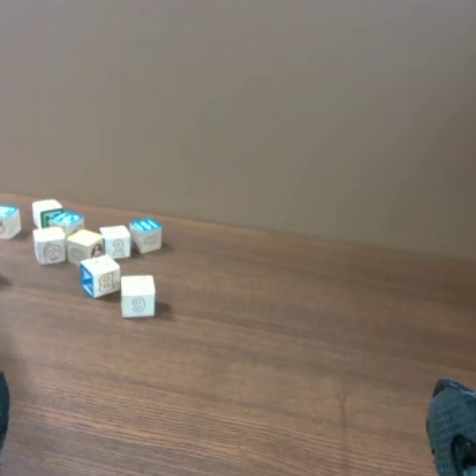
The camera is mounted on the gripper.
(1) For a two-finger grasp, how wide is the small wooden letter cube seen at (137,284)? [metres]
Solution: 0.031 m
